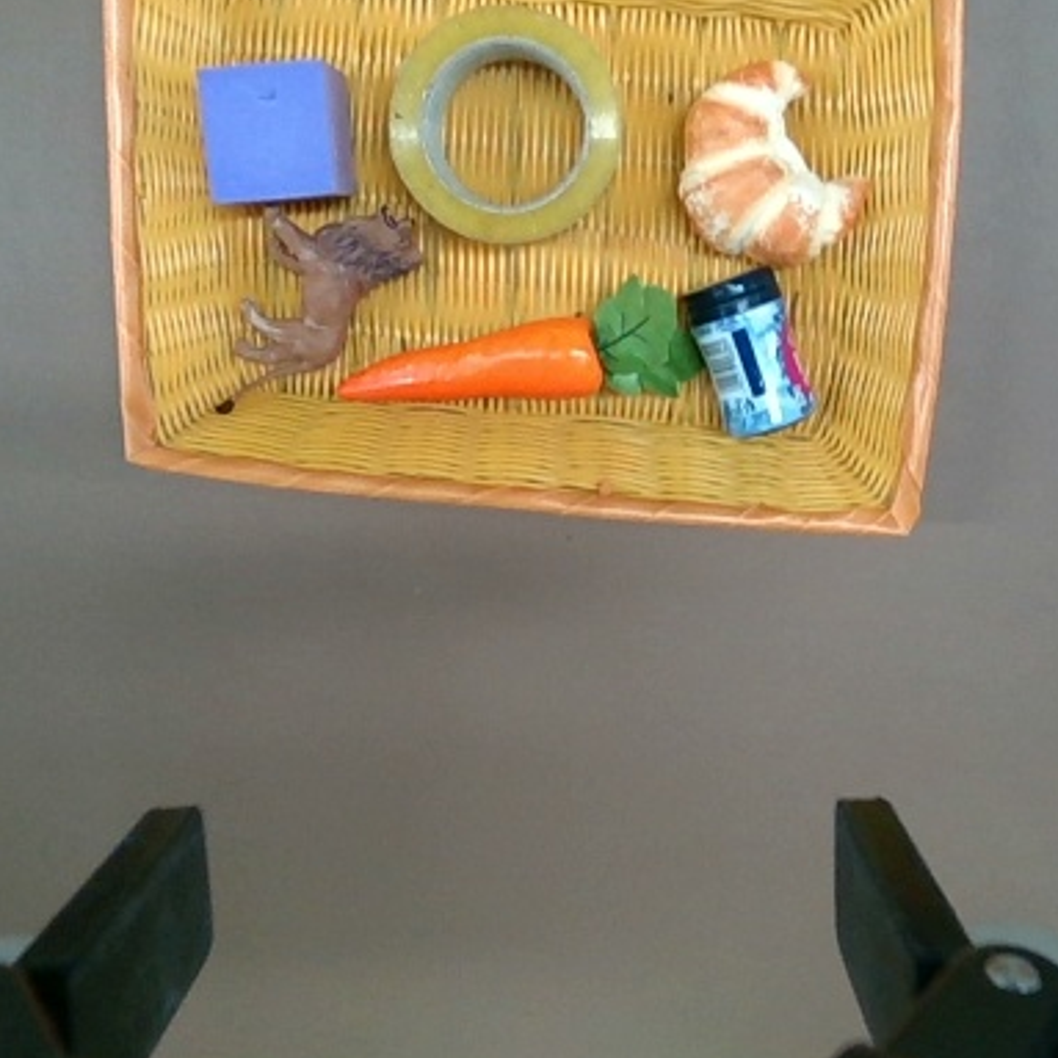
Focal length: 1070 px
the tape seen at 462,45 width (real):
11cm
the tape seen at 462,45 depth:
51cm
